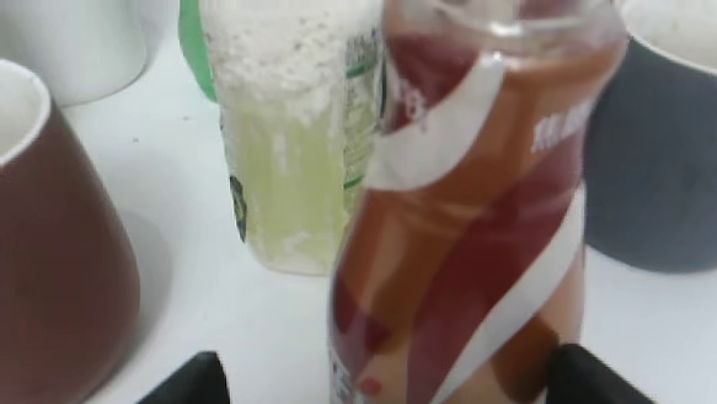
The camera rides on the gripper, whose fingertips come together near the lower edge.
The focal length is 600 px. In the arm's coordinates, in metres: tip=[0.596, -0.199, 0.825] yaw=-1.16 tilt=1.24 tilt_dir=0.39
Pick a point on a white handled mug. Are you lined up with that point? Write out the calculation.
White handled mug: at (83, 46)
Going straight down, the gripper lands at: (390, 400)
Offset right in the picture ≈ -0.152 m
Offset up in the picture ≈ 0.241 m
Picture right, in the arm's axes = (cos(yaw), sin(yaw)) = (cos(-1.16), sin(-1.16)) = (0.399, -0.917)
Picture up, in the arm's axes = (-sin(yaw), cos(yaw)) = (0.917, 0.399)
Move = offset right * picture right + offset up * picture up = -0.152 * (0.399, -0.917) + 0.241 * (0.917, 0.399) = (0.160, 0.236) m
New position = tip + move = (0.596, -0.199) + (0.160, 0.236) = (0.756, 0.037) m
Distance to move = sqrt(0.160^2 + 0.236^2) = 0.285 m
Lined up (within 0.02 m)? 0.285 >= 0.02, so no
